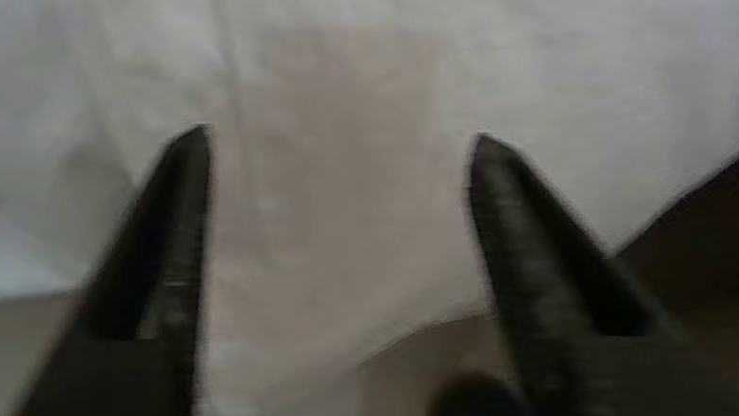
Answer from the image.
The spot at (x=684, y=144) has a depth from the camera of 21 centimeters.
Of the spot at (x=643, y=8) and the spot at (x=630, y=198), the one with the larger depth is the spot at (x=630, y=198).
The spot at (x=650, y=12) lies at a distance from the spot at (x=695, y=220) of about 73 centimeters.
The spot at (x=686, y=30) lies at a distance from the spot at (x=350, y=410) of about 53 centimeters.
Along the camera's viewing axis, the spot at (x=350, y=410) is 63 centimeters out.
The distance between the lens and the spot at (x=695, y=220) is 82 centimeters.
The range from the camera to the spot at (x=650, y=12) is 17 centimeters.
